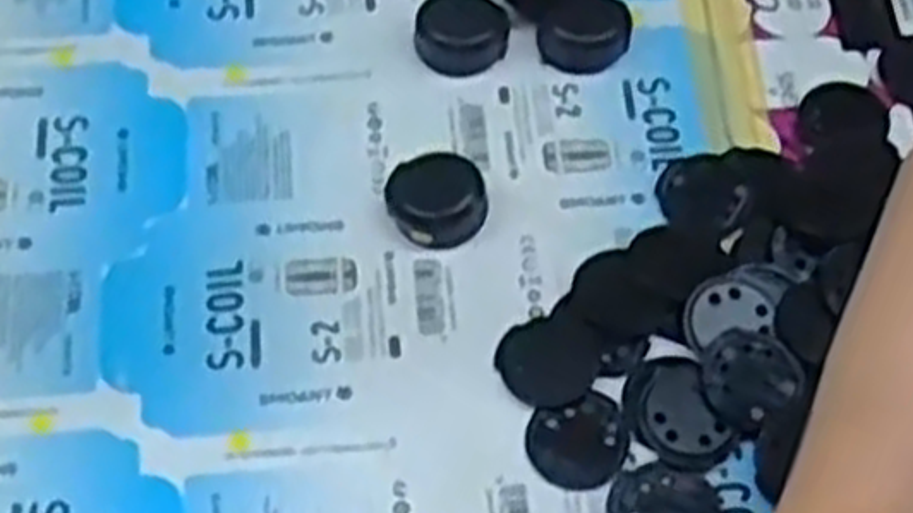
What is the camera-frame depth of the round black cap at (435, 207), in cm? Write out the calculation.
Edges: (384, 199), (488, 199)
Real size across the view ≈ 3.3 cm
Size in pixels = 488 − 384 = 104 px
Focal length ≈ 1330 px
Depth = focal length × real size ÷ size in pixels = 1330 × 3.3 ÷ 104 = 42.2 cm
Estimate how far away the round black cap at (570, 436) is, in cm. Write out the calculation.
Edges: (524, 441), (629, 441)
Real size across the view ≈ 3.0 cm
Size in pixels = 629 − 524 = 105 px
Depth = focal length × real size ÷ size in pixels = 1330 × 3.0 ÷ 105 = 38.0 cm
